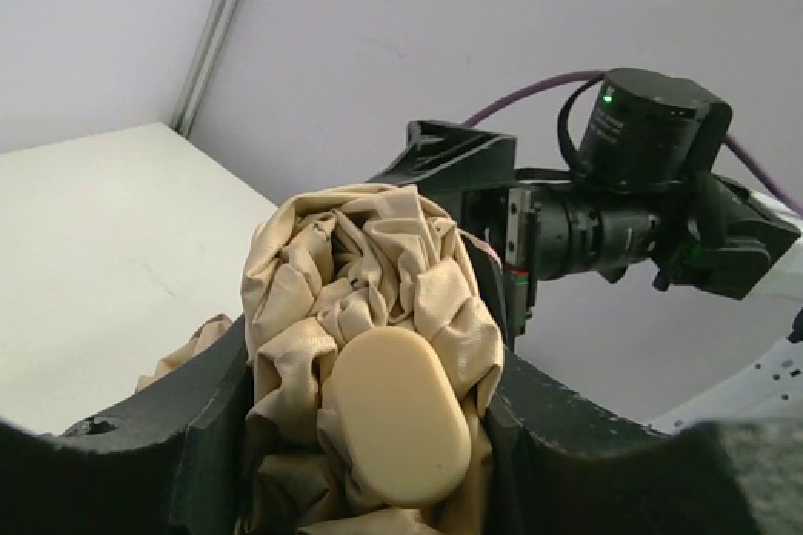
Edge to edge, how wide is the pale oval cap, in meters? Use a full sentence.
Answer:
The estimated width of the pale oval cap is 0.017 m.
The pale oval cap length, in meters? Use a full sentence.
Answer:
Tip to tip, the pale oval cap measures about 0.025 m.
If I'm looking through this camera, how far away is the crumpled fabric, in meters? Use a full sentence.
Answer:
From the lens, the crumpled fabric is about 0.101 m away.
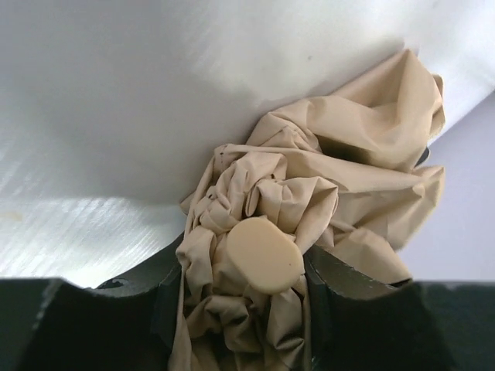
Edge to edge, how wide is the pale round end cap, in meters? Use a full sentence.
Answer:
The estimated width of the pale round end cap is 0.023 m.
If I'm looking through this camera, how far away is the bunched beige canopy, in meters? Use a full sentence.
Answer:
From the lens, the bunched beige canopy is about 0.127 m away.
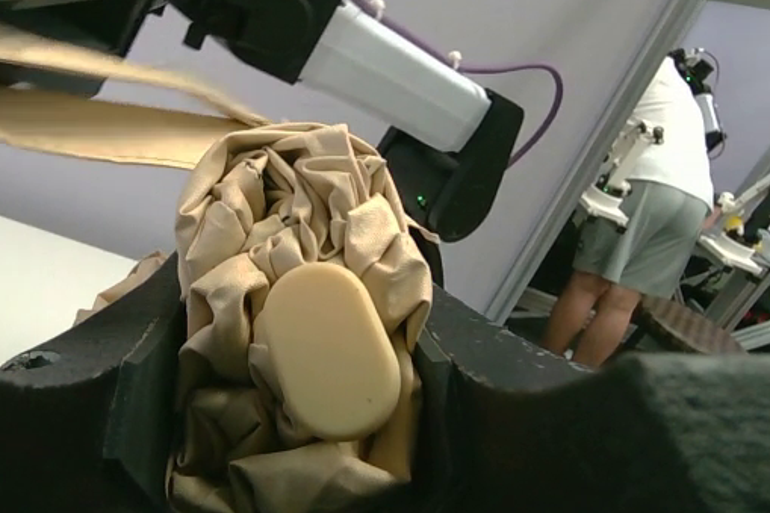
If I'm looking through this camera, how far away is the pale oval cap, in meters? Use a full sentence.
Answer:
From the lens, the pale oval cap is about 0.079 m away.
